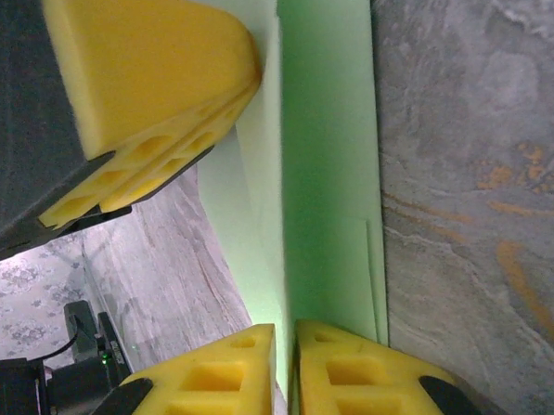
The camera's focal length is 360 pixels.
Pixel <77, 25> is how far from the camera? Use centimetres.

6.3 cm

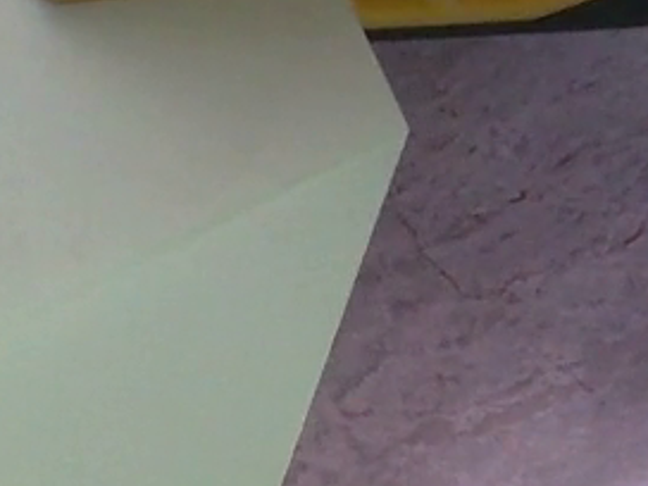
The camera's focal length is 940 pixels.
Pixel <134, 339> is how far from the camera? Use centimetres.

11.9 cm

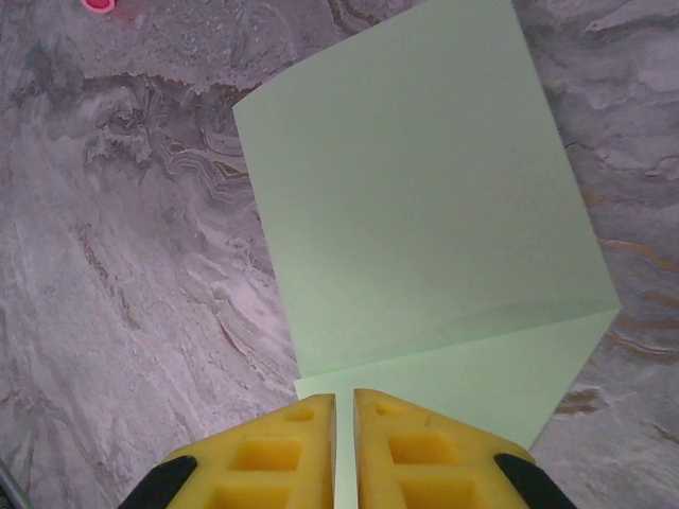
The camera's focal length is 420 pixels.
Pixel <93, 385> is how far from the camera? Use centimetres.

27.3 cm

